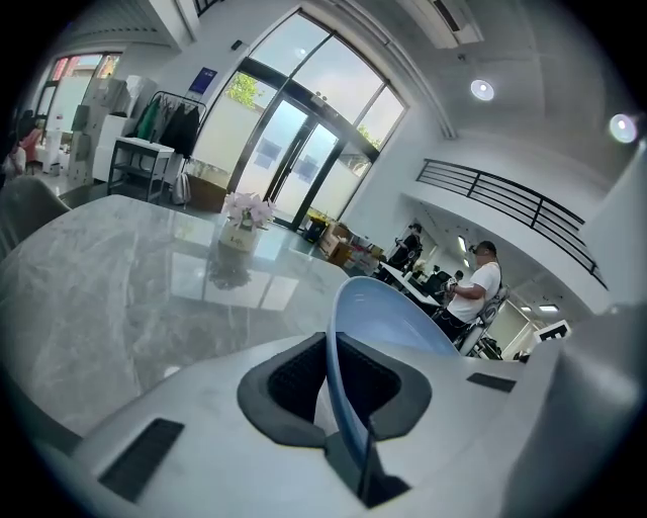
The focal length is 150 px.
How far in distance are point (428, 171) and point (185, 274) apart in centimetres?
500.7

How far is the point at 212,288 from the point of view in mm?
291

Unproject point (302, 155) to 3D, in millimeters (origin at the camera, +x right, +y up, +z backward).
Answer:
(-461, 2072, -2688)

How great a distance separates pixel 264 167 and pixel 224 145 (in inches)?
32.94

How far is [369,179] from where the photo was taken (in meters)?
3.283

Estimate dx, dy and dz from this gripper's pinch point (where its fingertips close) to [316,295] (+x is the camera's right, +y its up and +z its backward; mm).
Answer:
(-38, -70, -393)

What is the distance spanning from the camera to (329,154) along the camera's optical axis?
287.4 centimetres

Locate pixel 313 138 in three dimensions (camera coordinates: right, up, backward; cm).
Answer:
(-24.1, 242.0, -258.1)

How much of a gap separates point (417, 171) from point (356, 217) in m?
2.303

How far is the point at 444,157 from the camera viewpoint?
9.894 ft

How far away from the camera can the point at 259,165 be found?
8.147ft

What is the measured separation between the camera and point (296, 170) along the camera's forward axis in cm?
280.5

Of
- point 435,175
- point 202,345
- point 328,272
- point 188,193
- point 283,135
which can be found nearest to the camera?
point 202,345

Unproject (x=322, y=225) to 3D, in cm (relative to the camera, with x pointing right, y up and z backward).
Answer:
(-6.6, 76.3, -336.4)

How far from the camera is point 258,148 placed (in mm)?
2307

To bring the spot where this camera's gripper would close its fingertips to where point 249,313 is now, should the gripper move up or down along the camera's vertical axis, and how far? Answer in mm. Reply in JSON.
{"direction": "down", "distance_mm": 63}

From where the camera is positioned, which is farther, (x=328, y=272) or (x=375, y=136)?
(x=375, y=136)

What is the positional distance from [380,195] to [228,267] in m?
3.977

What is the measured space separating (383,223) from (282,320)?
14.089 feet

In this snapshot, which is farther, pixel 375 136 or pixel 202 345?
pixel 375 136

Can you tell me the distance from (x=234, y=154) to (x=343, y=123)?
2.240m

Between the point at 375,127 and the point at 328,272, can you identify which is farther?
the point at 375,127

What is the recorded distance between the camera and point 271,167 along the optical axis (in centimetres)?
259.0

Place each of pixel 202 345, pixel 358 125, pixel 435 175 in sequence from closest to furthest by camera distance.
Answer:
pixel 202 345 → pixel 358 125 → pixel 435 175

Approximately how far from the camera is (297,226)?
3.404m

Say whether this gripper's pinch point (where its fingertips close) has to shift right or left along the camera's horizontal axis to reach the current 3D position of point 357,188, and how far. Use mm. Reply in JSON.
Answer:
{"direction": "right", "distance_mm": 777}

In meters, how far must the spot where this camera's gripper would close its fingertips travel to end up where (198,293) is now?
0.309
